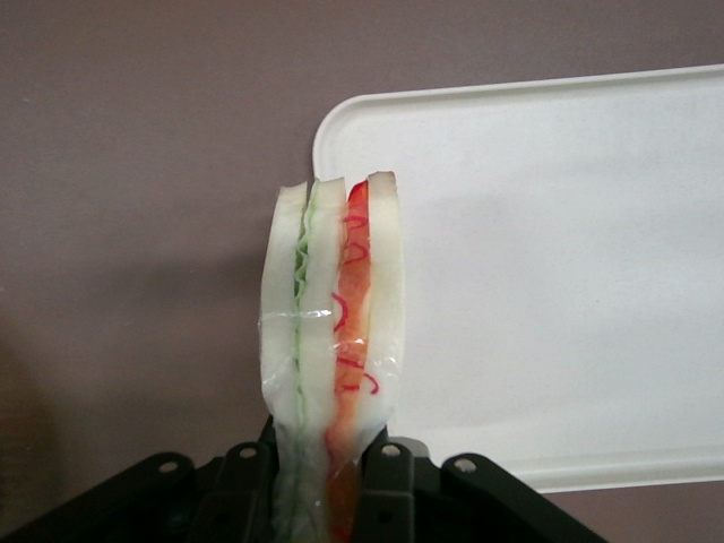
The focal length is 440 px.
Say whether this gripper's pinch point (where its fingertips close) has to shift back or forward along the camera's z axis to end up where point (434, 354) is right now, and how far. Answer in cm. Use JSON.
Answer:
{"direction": "forward", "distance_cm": 12.8}

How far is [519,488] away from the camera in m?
0.101

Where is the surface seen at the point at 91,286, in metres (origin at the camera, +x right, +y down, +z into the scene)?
(-0.180, 0.006, 0.286)

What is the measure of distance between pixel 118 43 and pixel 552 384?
34.9cm

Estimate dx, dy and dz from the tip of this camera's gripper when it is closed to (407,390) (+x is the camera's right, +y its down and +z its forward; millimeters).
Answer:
(41, 24, 132)

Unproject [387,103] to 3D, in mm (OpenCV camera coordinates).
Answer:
(13, -105, 264)

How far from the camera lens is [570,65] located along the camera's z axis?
0.262 m

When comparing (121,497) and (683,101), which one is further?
(683,101)

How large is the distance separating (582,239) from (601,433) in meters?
0.138

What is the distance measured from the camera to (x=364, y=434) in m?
0.117

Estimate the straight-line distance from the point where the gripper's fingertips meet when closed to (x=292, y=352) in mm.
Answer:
51

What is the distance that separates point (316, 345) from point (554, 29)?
249 mm

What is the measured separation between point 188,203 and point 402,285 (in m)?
0.199

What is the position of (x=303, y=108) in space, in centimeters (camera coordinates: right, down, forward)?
(-3.7, -10.3, 26.7)

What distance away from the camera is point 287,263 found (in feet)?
0.440

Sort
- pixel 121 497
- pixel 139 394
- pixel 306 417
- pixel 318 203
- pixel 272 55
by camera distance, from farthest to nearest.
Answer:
1. pixel 139 394
2. pixel 272 55
3. pixel 318 203
4. pixel 306 417
5. pixel 121 497

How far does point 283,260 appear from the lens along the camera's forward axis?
13.5 centimetres

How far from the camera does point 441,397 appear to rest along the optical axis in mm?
297

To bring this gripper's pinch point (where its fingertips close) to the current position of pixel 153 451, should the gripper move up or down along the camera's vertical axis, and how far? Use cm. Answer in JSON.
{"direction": "down", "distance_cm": 7.1}

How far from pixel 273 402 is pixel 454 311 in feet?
0.607

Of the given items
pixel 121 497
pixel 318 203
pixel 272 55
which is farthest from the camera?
pixel 272 55

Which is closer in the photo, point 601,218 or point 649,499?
point 601,218

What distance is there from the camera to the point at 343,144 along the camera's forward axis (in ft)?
0.881

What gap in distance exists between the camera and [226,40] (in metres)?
0.260

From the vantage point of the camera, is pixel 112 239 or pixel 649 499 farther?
pixel 649 499

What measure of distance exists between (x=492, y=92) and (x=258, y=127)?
14.3 cm

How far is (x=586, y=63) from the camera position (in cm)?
26.2
